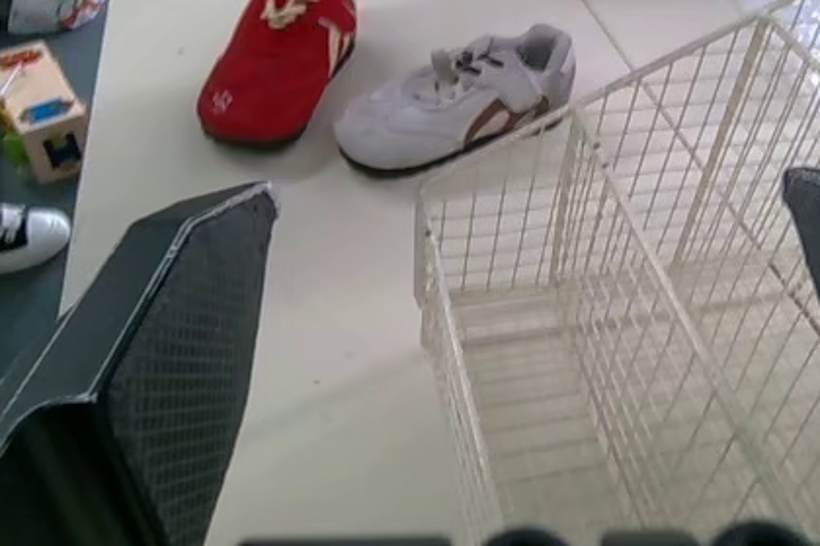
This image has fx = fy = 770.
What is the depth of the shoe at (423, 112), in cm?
49.5
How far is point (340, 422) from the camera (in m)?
0.353
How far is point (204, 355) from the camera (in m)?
0.076
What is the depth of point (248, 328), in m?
0.090
